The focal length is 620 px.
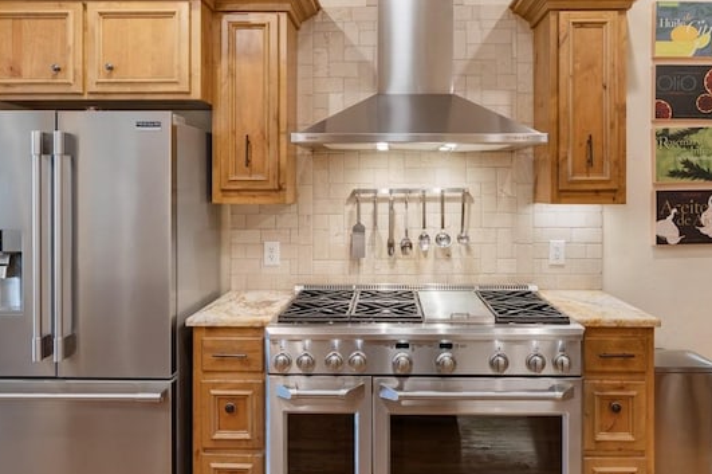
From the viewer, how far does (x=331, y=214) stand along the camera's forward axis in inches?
133

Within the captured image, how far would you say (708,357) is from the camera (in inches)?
131

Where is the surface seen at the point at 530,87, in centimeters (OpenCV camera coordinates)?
(93, -80, 330)

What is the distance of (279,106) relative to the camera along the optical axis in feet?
9.77

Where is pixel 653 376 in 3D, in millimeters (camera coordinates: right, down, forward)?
(1270, 595, 2624)

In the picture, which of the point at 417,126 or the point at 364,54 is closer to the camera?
the point at 417,126

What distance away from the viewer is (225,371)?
8.70 ft

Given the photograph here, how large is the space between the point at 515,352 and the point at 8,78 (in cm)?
253

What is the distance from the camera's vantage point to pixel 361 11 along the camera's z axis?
335 cm

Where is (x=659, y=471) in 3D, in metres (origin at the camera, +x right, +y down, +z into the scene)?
(1.45, 1.12, 2.94)

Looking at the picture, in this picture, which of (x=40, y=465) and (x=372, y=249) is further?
(x=372, y=249)

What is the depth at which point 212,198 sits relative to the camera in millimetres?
3045

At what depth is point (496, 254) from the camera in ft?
11.0

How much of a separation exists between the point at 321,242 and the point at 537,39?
1.56 metres

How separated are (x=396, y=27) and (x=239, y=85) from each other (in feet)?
2.71

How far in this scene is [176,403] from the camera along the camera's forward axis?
2.62 metres

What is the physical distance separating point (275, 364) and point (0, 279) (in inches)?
46.4

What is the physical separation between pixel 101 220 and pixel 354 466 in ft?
4.74

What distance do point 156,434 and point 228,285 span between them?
3.31 ft

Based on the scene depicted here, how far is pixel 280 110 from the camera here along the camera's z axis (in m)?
2.98

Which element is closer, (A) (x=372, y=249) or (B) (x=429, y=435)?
(B) (x=429, y=435)
